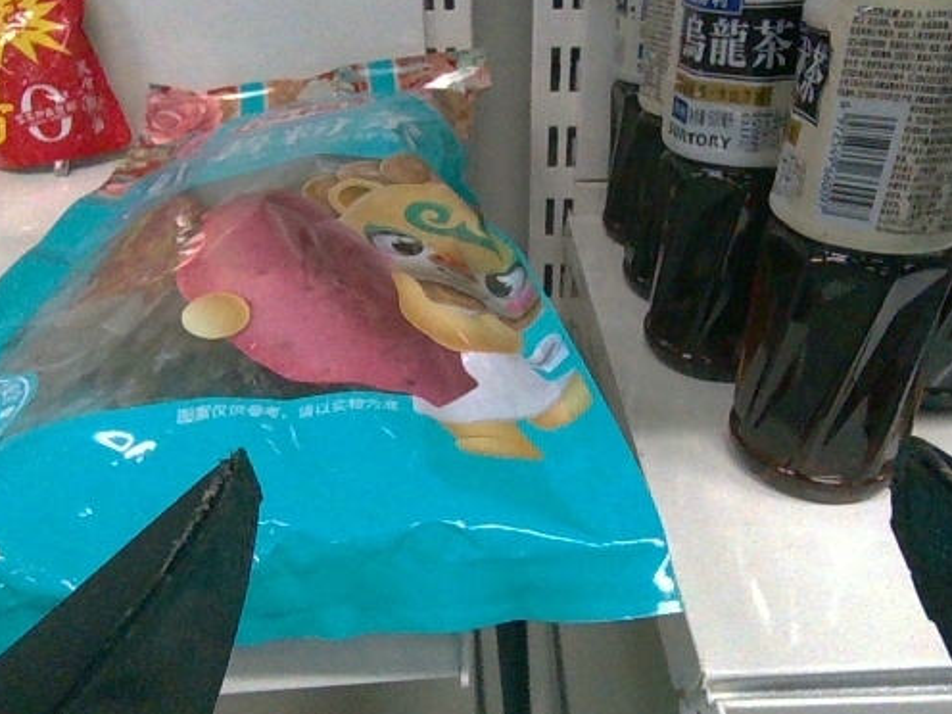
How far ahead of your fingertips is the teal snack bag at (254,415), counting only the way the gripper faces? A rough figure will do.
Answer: Roughly 8 cm
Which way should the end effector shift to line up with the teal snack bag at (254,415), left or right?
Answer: Left
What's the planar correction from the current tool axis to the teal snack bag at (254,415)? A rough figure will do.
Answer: 7 cm to the left and 5 cm down
